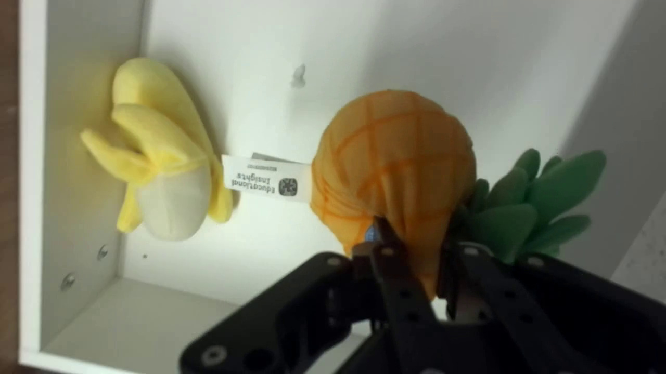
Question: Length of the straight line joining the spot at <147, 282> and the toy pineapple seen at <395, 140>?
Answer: 28.9 centimetres

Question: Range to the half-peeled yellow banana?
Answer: 24.2 centimetres

